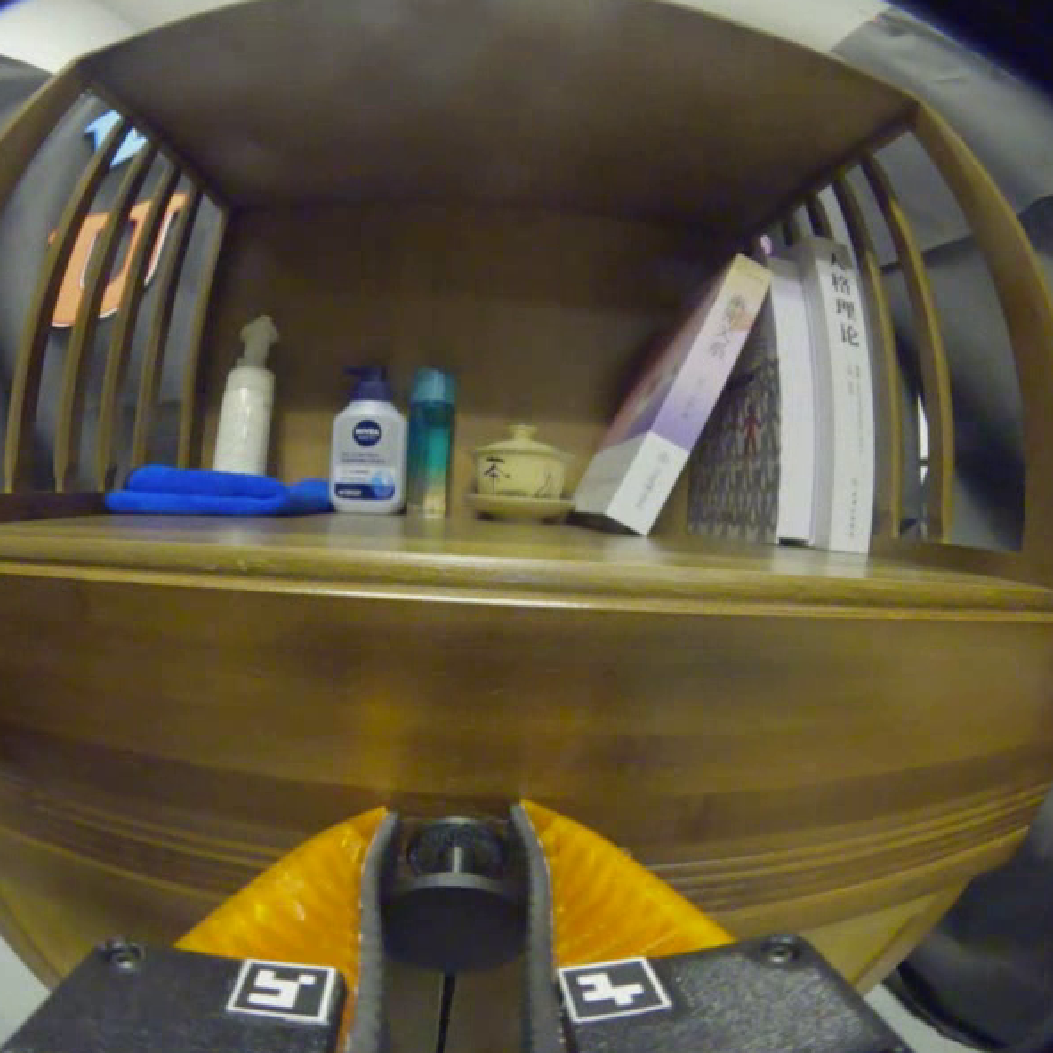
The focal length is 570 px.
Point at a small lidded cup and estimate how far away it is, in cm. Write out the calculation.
Location: (522, 465)
Edge pixels: (474, 472), (568, 472)
Size in the image = 568 − 474 = 94 px
Real size ≈ 7.0 cm
Distance from the camera = focal length × real size ÷ size in the image = 570 × 7.0 ÷ 94 = 42.4 cm
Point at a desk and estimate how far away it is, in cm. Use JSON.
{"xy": [465, 559], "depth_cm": 14.2}
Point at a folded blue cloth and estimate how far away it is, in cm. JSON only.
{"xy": [207, 493], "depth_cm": 34.9}
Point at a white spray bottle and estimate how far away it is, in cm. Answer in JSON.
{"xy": [246, 404], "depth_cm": 43.2}
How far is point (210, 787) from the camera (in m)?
0.145
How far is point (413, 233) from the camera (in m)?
0.446
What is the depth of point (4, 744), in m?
0.146
